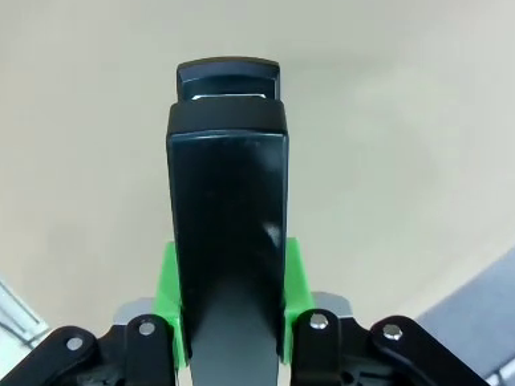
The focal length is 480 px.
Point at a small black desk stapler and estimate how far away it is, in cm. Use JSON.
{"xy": [226, 206], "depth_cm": 10.5}
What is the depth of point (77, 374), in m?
0.09
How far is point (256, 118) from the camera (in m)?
0.10
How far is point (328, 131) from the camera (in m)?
0.37
